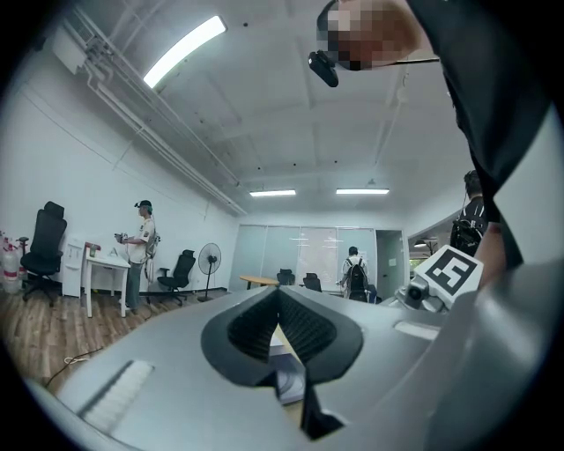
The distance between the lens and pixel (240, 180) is 4.32 m.
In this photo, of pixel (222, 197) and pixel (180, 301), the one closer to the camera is pixel (180, 301).
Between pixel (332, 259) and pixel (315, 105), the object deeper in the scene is pixel (332, 259).
